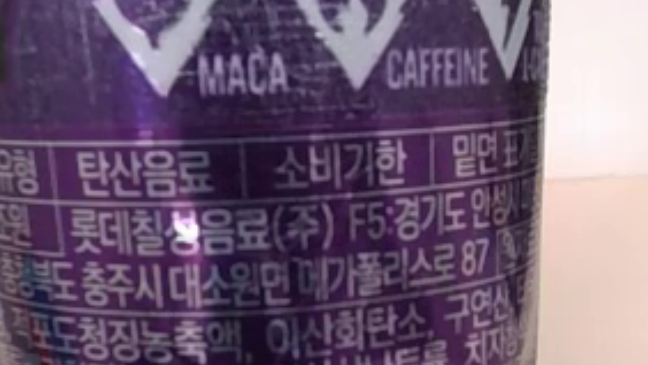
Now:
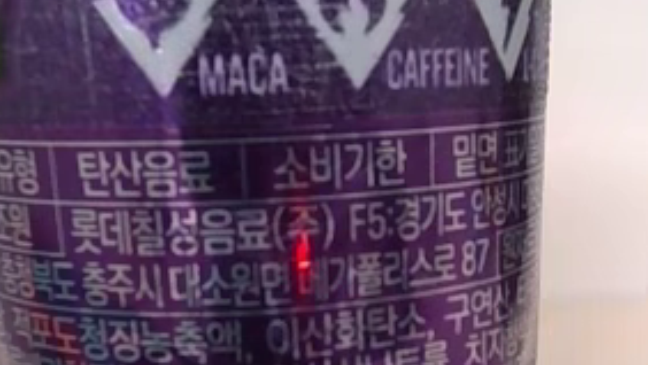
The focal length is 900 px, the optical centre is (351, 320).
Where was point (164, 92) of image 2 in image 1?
moved
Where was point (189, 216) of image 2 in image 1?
moved
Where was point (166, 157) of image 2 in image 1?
moved
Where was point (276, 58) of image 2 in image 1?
moved
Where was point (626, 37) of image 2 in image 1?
out of view
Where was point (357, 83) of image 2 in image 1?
moved
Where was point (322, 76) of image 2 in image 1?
moved
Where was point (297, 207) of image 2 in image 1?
moved
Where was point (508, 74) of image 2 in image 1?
on the gripper
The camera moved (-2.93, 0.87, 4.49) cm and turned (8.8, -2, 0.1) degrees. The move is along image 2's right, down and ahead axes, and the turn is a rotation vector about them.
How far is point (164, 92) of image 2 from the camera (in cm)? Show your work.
Match in image 1: it moved, so can't triangulate
Depth by eye: about 6.6 cm
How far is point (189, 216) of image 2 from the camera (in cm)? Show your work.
Match in image 1: it moved, so can't triangulate
Depth by eye: about 6.9 cm
